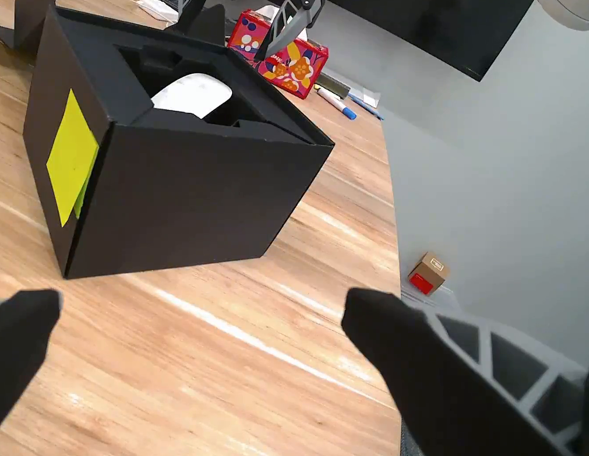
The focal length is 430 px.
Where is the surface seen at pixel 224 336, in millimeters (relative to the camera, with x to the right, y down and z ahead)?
(-57, 96, 376)

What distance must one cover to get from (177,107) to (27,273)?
205mm

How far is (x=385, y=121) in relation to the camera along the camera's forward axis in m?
1.52

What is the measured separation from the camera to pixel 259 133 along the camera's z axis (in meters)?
0.36

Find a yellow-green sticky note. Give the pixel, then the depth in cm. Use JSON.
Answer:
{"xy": [70, 155], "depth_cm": 29.0}

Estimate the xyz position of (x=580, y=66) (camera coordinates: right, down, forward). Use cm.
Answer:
(93.3, -49.7, 134.6)

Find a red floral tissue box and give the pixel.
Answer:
(285,58)

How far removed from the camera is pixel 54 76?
32.4 cm

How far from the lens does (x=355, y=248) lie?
60.9cm

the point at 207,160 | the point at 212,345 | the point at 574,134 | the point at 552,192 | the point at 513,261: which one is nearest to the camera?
the point at 207,160

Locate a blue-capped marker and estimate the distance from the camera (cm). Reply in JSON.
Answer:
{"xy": [336, 101], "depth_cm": 111.5}

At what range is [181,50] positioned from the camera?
17.40 inches

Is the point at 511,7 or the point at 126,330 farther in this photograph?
the point at 511,7

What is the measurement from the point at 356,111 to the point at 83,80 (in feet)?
3.22

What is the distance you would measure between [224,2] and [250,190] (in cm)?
122.4

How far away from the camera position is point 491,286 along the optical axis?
6.020 feet

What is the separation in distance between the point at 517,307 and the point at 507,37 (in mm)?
1132

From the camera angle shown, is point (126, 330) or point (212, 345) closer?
point (126, 330)

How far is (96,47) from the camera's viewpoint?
0.34m

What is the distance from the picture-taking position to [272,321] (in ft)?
1.38
